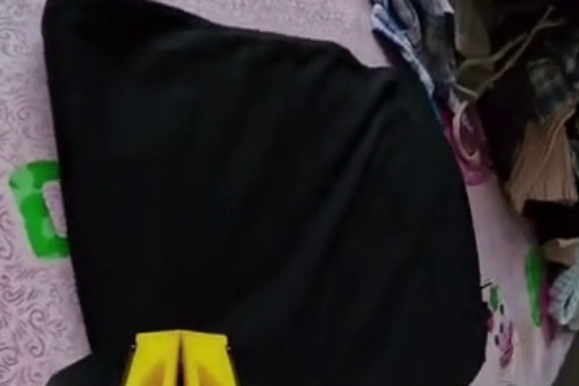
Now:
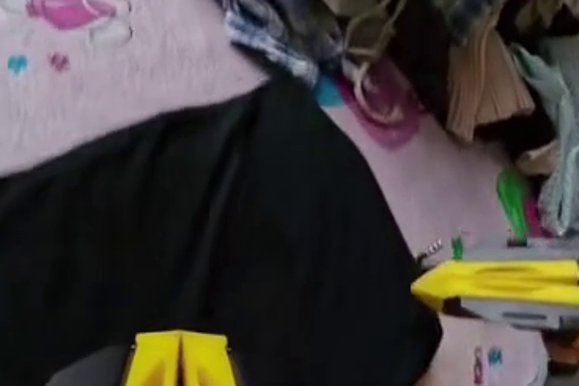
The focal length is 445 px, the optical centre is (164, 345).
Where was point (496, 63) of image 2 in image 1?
[557, 151]
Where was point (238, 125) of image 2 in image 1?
[381, 93]
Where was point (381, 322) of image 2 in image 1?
[452, 322]
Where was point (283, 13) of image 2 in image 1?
[424, 25]
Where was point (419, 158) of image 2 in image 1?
[482, 203]
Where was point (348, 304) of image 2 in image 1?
[432, 294]
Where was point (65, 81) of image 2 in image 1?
out of view
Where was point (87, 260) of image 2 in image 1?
[253, 135]
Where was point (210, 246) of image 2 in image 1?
[350, 181]
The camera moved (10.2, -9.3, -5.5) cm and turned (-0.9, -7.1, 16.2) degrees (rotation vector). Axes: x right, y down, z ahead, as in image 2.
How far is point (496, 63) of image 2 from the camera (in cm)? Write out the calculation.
In image 1: (557, 151)
Lens distortion: too large to triangulate
Estimated depth: about 55.6 cm
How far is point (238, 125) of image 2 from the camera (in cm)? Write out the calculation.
In image 1: (381, 93)
Lens distortion: too large to triangulate
Estimated depth: about 37.8 cm
